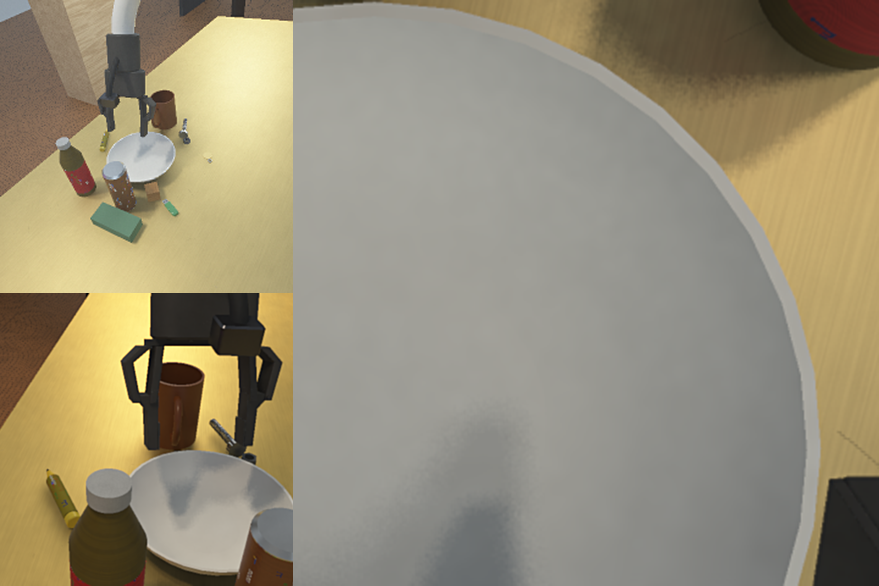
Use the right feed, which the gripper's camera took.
If I'm looking through this camera, how far away is the bowl at (395, 319)? Answer in m. Round it.
0.22 m
Camera distance of the spot at pixel (673, 380)? Answer in m. Round it.
0.22 m
How far is the spot at pixel (865, 21) from where the picture was taken? Answer in m. Round it.
0.20 m
Work out how far the spot at pixel (295, 284) is from the camera's viewpoint. Answer in m. Round it.
0.22 m
Please determine how far apart the spot at pixel (865, 21) and the spot at pixel (825, 370) are. Answer in m. Round it.
0.09 m
